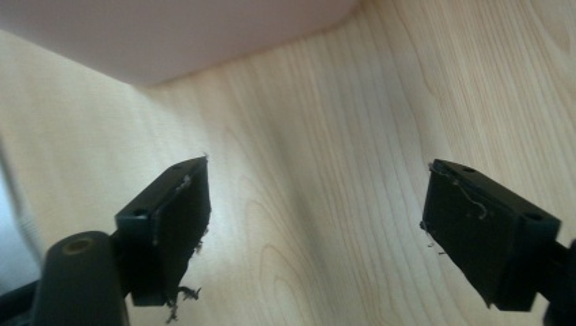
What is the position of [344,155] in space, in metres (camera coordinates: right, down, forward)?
(0.035, -0.005, 0.182)

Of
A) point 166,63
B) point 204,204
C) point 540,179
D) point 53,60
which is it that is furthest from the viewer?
point 540,179

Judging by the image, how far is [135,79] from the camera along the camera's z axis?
0.511 feet

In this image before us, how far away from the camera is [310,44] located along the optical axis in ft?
0.583

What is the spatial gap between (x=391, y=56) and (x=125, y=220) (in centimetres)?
17.3

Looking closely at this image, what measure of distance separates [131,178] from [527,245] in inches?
7.19

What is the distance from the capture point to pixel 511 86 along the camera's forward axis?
0.187 meters

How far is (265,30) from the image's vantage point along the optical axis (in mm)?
151

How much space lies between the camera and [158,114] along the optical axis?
0.571 ft

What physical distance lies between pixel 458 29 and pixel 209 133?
167 mm

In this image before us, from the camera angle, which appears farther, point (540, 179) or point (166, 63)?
point (540, 179)

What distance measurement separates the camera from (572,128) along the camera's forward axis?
191mm

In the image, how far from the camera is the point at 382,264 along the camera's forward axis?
0.610ft

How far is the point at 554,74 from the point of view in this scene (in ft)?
0.619

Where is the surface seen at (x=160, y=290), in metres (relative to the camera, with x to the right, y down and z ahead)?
(-0.030, 0.030, 0.070)

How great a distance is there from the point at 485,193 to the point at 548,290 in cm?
2.4

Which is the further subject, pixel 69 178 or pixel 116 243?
pixel 69 178

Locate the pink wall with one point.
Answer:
[169,34]
